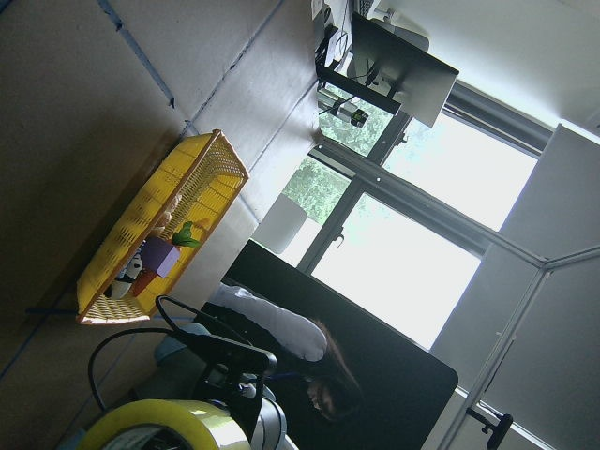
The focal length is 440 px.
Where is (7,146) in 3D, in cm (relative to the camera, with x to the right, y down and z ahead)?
(-33.3, -9.2, 49.3)

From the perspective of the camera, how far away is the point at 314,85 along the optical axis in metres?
1.320

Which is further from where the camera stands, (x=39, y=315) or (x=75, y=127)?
(x=39, y=315)

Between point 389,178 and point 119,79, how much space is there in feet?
3.870

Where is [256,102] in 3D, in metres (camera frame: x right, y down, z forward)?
(-0.102, -0.290, 1.011)

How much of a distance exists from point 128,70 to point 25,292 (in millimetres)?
359

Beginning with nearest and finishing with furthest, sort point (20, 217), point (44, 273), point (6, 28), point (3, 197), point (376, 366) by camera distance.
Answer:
point (6, 28)
point (3, 197)
point (20, 217)
point (44, 273)
point (376, 366)

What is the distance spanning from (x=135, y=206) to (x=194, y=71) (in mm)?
252

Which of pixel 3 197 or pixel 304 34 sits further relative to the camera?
pixel 304 34

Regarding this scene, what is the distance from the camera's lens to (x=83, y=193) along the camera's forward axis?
0.649 metres

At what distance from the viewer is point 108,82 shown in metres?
0.581

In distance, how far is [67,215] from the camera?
2.098ft

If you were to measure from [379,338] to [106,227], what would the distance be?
1347 millimetres

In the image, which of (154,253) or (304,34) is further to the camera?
(304,34)

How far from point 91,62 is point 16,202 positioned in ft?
0.656

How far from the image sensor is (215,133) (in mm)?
766

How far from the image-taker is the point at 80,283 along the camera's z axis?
71.5 cm

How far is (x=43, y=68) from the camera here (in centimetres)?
48.8

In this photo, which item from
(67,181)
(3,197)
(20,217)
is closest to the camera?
(3,197)

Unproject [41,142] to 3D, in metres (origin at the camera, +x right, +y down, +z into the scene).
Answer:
(-0.318, -0.105, 0.534)

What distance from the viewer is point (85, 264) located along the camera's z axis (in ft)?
2.423

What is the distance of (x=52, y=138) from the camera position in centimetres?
54.7

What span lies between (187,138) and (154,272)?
0.879ft
